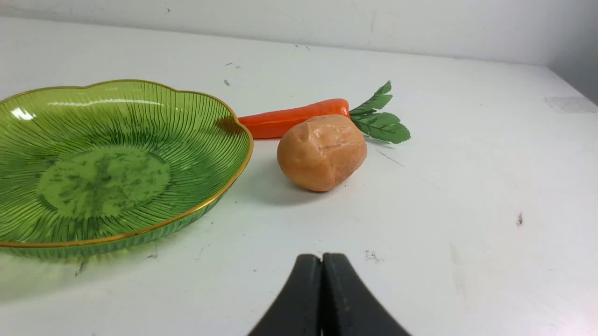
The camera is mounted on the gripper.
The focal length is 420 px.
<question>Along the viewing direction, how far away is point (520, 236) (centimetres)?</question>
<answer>about 37.0 centimetres</answer>
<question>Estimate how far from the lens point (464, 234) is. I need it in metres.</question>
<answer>about 0.363 metres</answer>
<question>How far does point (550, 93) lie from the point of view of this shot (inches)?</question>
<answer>about 26.2 inches</answer>
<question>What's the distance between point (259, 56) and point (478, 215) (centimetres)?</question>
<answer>about 43.6 centimetres</answer>
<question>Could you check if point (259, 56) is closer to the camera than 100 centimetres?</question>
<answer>yes</answer>
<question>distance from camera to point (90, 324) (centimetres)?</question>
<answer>about 26.1 centimetres</answer>
